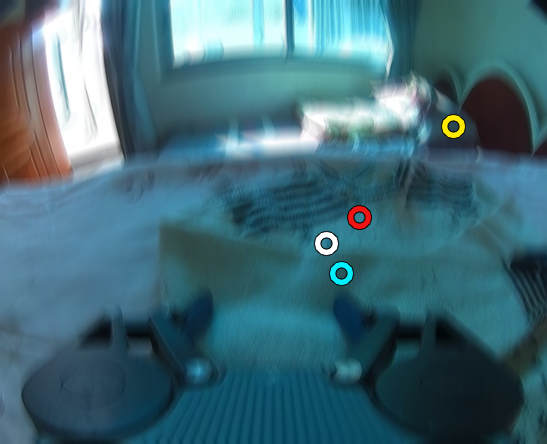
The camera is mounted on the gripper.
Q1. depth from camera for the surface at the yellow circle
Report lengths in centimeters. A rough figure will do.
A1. 101

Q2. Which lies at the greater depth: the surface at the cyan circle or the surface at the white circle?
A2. surface at the white circle

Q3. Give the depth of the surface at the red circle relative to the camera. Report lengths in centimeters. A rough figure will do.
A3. 23

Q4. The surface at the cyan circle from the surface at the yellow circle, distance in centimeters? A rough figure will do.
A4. 137

